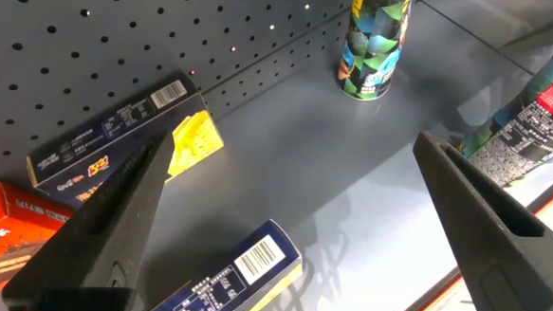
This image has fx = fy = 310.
When you look at this photo, can you tell me which of the two, the spot at pixel (374,19) or the spot at pixel (191,141), is positioned farther away from the camera that took it? Answer in JSON. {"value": "spot at pixel (191,141)"}
Any idea how far the spot at pixel (191,141) is from the spot at pixel (207,238)? I need it in meters. Answer in JSON. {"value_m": 0.105}
Check: the spot at pixel (207,238) nearer than 0.7 m to camera? Answer in JSON. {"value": true}
The spot at pixel (327,155) or the spot at pixel (422,25), farther from camera? Answer in JSON. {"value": "spot at pixel (422,25)"}
